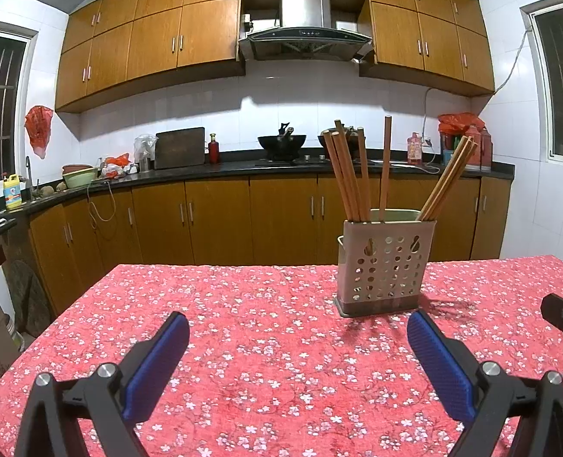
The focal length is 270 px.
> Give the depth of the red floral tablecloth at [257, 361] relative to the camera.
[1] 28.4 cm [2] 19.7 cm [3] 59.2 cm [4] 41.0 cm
1
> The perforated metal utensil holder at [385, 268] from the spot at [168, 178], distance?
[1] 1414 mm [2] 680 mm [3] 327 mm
1
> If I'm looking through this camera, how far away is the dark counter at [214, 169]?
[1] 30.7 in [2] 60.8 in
2
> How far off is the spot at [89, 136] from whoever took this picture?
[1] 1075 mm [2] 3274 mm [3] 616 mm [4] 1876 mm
4
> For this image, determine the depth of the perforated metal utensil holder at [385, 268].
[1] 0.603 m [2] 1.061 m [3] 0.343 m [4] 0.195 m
3
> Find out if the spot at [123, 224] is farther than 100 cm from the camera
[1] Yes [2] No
1
